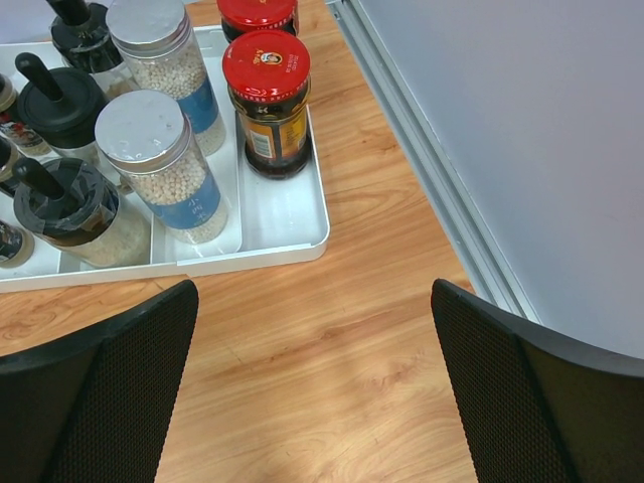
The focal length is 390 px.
The gripper must shift which way to line up with the silver-lidded jar at (161, 161), left or right? Return JSON. -> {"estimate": "left"}
What is the separation between the fingertips and the aluminium rail at (423, 171)? I need it in inches. Return JSON. -> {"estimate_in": 13.6}
How far do I need to slide sideways to line up with the red-lidded dark jar at (267, 101)? I need it in inches. Return JSON. Count right as positive. -> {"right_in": -1.4}
